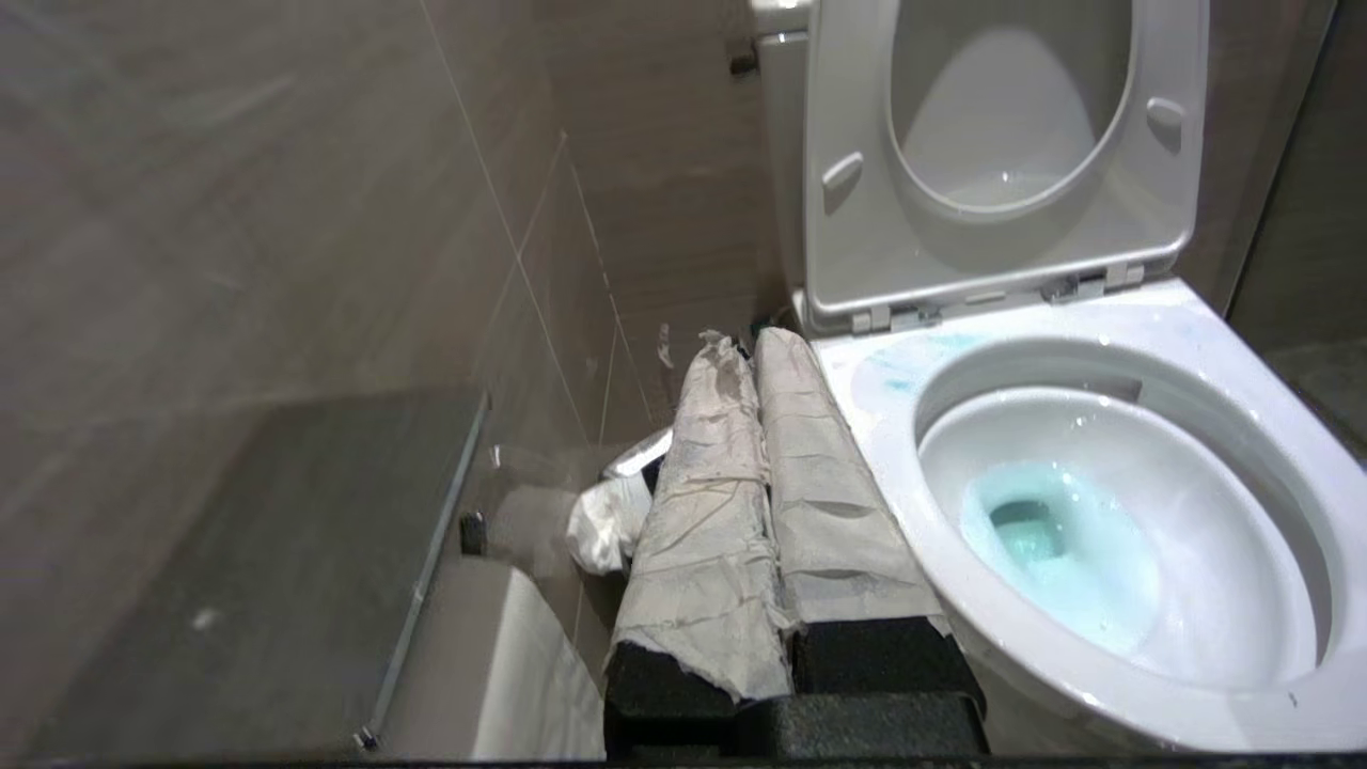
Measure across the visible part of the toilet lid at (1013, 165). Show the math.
True size ≈ 37.7 cm
Edges: (806, 165), (1199, 165)
Size in pixels = 1199 - 806 = 393 px
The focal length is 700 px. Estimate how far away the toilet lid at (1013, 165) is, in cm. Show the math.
Distance = focal length * true size / size in pixels = 700 * 37.7 / 393 = 67.2 cm
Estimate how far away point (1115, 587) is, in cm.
63.9
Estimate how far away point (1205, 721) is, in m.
0.407
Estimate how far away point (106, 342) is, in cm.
24.9
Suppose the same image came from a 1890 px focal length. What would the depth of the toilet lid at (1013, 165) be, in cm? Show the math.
Distance = focal length * true size / size in pixels = 1890 * 37.7 / 393 = 181.3 cm
